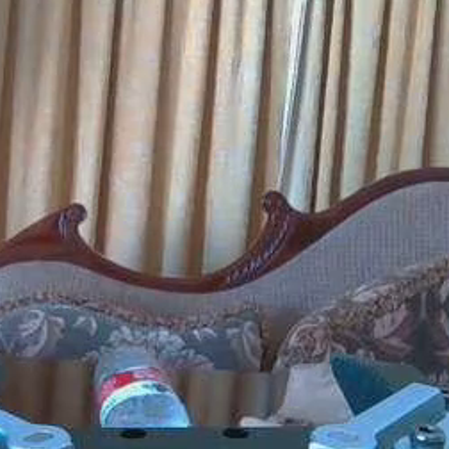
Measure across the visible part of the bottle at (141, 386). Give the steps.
Actual size ≈ 6.3 cm
Endpoints: (95, 386), (170, 386)
Size in pixels = 170 - 95 = 75 px
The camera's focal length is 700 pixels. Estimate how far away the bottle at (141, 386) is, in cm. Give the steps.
Depth = focal length × actual size / size in pixels = 700 × 6.3 / 75 = 58.8 cm
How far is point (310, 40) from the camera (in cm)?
246.2
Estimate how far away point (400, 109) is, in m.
2.547
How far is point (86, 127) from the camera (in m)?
2.466
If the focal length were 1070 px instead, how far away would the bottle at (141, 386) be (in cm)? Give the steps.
Depth = focal length × actual size / size in pixels = 1070 × 6.3 / 75 = 89.9 cm
